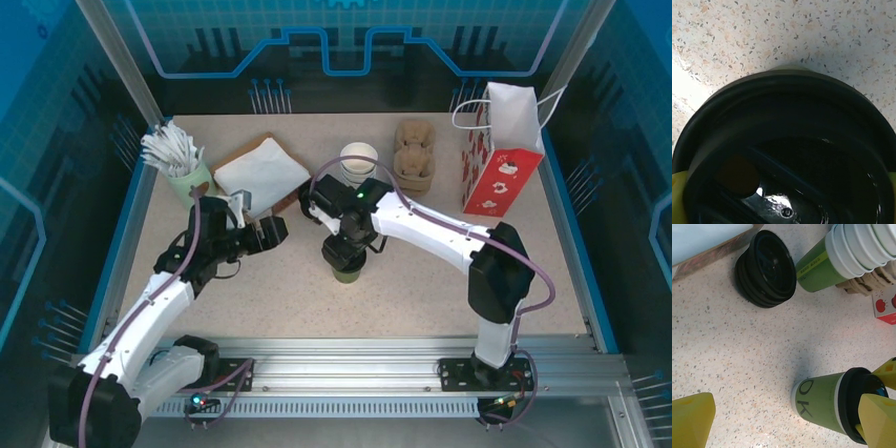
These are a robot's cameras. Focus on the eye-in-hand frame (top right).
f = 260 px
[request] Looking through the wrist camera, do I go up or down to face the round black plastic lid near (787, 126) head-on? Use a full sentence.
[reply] Aiming the end effector at the round black plastic lid near (787, 126) requires, in the camera image, a move up.
